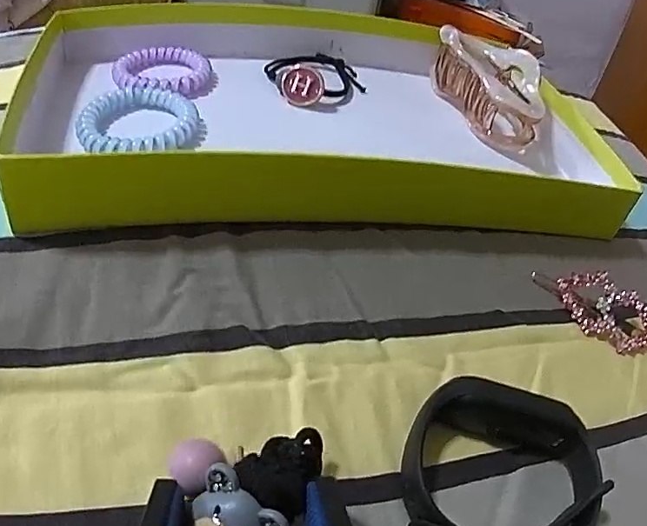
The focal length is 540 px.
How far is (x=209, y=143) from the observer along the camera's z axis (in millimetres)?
220

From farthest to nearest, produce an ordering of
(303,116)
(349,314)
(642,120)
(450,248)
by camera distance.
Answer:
(642,120) > (303,116) > (450,248) > (349,314)

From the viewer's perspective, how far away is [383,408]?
0.498ft

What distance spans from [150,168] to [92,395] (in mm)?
73

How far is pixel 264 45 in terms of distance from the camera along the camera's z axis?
289 millimetres

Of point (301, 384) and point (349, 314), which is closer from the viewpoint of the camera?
point (301, 384)

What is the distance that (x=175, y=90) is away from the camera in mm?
237

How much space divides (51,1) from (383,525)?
32.07 inches

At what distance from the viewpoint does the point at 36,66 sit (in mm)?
207

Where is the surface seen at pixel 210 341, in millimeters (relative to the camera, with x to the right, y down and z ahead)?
(-33, 23, 154)

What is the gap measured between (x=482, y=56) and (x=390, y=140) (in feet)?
0.316

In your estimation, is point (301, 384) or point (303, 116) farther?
point (303, 116)

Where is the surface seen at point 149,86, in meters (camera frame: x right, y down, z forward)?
(-0.078, -0.085, 0.233)

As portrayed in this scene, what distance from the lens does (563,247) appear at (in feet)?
0.758

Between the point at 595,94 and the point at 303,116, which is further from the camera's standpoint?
the point at 595,94

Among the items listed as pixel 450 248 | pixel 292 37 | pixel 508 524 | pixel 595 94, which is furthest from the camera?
pixel 595 94

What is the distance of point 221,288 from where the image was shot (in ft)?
0.555

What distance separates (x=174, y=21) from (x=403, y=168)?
0.544 feet

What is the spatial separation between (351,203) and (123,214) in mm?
81

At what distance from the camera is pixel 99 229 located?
177mm

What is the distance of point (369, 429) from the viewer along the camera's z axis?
0.477 feet

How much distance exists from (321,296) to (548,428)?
84mm

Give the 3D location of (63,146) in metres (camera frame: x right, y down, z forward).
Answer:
(-0.107, -0.053, 0.204)
